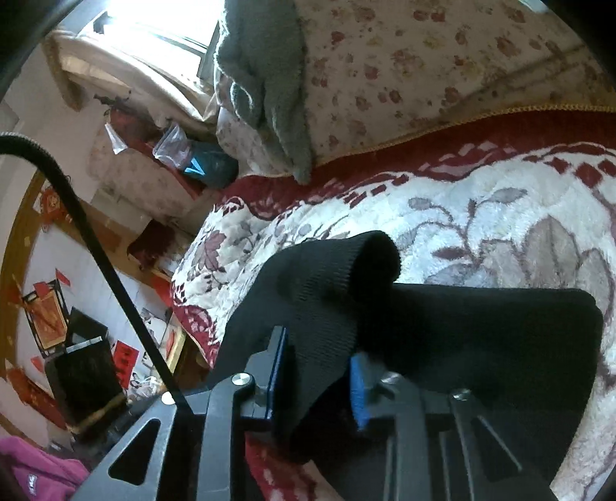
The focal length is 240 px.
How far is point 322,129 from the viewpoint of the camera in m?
0.420

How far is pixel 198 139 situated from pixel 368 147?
3.297 feet

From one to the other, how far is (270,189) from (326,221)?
0.374 meters

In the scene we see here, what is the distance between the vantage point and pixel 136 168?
1200 mm

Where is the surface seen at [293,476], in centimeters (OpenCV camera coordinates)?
(-1.4, 16.9, 14.3)

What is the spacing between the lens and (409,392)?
7.1cm

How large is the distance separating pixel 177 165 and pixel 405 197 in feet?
3.516

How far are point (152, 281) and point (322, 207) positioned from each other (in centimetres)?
168.3

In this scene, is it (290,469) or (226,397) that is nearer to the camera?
(226,397)

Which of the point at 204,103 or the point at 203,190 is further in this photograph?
the point at 203,190

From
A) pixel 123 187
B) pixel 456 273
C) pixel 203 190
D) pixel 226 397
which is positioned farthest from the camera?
pixel 123 187

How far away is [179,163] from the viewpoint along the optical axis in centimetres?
89.7

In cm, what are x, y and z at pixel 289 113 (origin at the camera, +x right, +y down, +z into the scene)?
(-4.3, -33.7, 41.7)

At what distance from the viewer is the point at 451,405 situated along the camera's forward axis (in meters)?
0.064

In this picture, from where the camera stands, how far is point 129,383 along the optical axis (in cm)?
160.3

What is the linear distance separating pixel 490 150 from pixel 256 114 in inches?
21.17

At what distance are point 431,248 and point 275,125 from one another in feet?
1.424

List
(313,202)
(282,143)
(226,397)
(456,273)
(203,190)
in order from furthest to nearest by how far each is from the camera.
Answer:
(203,190) → (282,143) → (313,202) → (456,273) → (226,397)

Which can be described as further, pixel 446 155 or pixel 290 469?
pixel 446 155

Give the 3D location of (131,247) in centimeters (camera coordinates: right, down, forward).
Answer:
(-127.4, -18.4, 134.2)

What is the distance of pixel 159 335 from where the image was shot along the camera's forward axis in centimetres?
178.3

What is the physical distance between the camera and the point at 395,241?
0.199 metres

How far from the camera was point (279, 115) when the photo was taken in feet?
1.374
